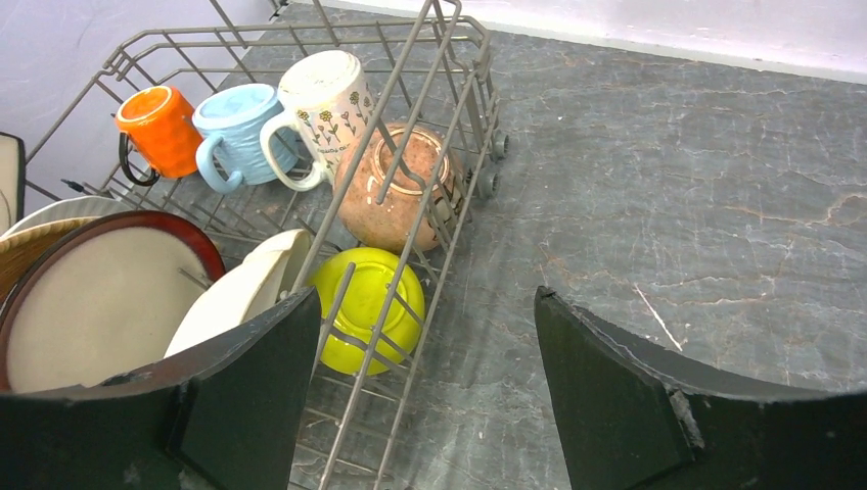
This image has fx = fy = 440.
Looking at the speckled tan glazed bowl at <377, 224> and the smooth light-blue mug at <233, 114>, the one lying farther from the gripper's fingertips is the smooth light-blue mug.
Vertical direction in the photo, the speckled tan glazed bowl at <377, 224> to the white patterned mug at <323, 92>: up.
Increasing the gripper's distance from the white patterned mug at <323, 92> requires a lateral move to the right.
